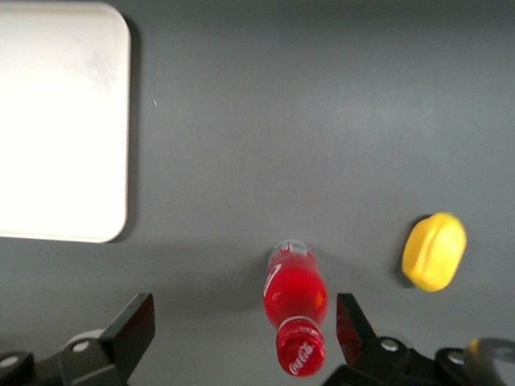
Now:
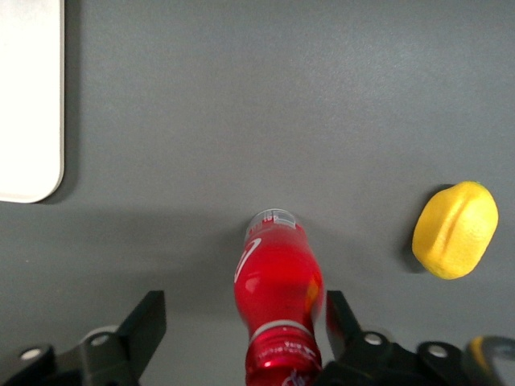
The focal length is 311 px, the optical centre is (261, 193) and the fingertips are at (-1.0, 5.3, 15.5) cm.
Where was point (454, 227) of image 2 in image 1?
[431, 249]
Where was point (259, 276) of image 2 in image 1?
[281, 290]
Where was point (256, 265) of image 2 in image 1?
[278, 283]
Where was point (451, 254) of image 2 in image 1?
[430, 271]
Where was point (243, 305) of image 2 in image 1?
[270, 310]
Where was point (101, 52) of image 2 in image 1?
[154, 127]
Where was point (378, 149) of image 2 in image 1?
[370, 190]
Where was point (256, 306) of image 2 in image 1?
[279, 309]
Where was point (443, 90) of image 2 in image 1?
[417, 141]
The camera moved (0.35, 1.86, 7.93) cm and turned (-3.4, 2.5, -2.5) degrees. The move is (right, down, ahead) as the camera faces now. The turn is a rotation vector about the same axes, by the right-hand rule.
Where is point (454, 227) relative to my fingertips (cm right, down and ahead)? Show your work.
In image 1: (431, 249)
Lens distortion: small
Without the rotation = (431, 249) rotated by (3.4, -2.5, 2.5) degrees = (410, 236)
Shift in x = 410 − 454 = -44 px
Pixels from centre = 410 − 261 = 149 px
Depth = (focal length × move right − pixels from centre × move ahead) / shift = (311 × 0.35 − 149 × 7.93) / (-44) = (108.85 − 1181.57) / (-44) = -1072.72 / (-44) = 24.4 cm
Right of the camera = (x − centre x) × depth / focal length = (454 − 261) × 24.4 / 311 = 15.1 cm
Down from the camera = (y − centre y) × depth / focal length = (227 − 193) × 24.4 / 311 = 2.7 cm
From the fingertips = (right, down, depth) − fingertips = (15.1, 2.7, 24.4) − (-1.0, 5.3, 15.5) = (16.1, -2.6, 8.9) cm
Between the fingers? no
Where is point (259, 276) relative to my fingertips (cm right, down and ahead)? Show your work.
In image 1: (281, 290)
Lens distortion: small
Without the rotation = (281, 290) rotated by (3.4, -2.5, 2.5) degrees = (263, 270)
Shift in y = 270 − 276 = -6 px, too small to triangulate
Depth by eye ≈ 14.3 cm
Right of the camera = (x − centre x) × depth / focal length = (259 − 261) × 14.3 / 311 = -0.1 cm
Down from the camera = (y − centre y) × depth / focal length = (276 − 193) × 14.3 / 311 = 3.8 cm
From the fingertips = (right, down, depth) − fingertips = (-0.1, 3.8, 14.3) − (-1.0, 5.3, 15.5) = (0.9, -1.5, -1.2) cm
Between the fingers? maybe
